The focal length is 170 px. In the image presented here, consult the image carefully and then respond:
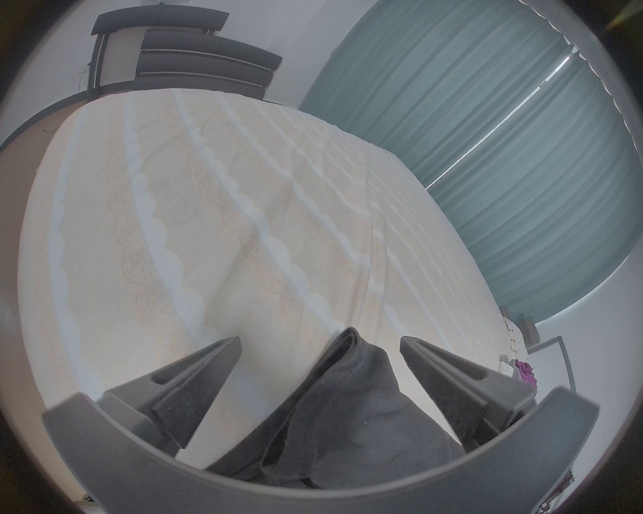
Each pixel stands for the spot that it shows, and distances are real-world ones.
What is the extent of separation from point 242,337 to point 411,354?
0.317 ft

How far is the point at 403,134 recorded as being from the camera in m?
1.181

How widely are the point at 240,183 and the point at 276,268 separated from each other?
9.6cm

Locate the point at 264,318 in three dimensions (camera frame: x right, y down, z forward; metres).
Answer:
(-0.038, 0.041, 0.109)

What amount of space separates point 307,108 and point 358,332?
231.8 centimetres

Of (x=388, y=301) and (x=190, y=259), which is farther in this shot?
(x=388, y=301)

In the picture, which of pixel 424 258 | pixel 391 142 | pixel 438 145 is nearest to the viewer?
pixel 424 258

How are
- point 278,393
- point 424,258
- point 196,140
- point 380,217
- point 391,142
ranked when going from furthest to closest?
point 391,142, point 424,258, point 380,217, point 196,140, point 278,393

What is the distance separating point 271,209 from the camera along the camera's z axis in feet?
0.519

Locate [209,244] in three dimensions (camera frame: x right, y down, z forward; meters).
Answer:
(-0.079, -0.009, 0.109)

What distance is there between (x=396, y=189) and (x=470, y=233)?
1.161 metres

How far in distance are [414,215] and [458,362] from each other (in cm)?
45.9

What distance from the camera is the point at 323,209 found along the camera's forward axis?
0.205 m

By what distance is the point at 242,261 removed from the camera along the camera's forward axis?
11.9cm

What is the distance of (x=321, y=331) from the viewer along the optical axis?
0.416 feet

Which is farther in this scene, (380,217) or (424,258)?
(424,258)

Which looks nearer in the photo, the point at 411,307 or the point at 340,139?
the point at 411,307

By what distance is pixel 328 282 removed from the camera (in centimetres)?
15.4

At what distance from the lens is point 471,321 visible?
1.127ft

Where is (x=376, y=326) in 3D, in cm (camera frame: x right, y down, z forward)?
(5.4, 6.8, 15.8)

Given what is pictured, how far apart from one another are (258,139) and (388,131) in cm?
153.6

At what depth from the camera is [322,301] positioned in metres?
0.141

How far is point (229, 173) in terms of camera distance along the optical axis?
153 mm
